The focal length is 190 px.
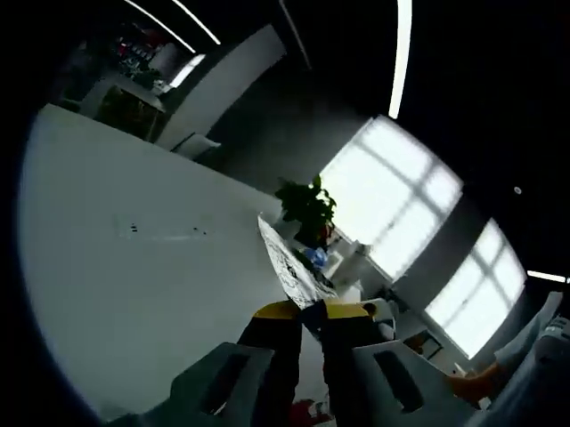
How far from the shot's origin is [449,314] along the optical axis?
1873 mm

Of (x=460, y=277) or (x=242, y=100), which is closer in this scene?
(x=460, y=277)

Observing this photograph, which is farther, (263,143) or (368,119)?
(263,143)

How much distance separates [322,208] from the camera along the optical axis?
1.034 m

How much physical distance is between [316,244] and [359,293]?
44.5 centimetres

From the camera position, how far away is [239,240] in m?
0.613

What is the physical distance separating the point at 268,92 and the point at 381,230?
2.811 meters

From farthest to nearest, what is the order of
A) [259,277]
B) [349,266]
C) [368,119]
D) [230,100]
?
1. [368,119]
2. [230,100]
3. [349,266]
4. [259,277]

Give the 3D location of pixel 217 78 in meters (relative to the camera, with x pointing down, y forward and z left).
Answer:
(-1.745, 1.689, 1.068)

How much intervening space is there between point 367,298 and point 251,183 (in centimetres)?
226.1

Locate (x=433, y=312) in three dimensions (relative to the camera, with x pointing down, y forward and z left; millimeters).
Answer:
(1336, 1955, -1842)

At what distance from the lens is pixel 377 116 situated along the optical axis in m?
2.304

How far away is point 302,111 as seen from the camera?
2.511m

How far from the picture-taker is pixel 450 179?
6.718 feet

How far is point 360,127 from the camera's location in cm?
233.5

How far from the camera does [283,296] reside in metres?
0.523

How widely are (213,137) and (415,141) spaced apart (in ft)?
10.656
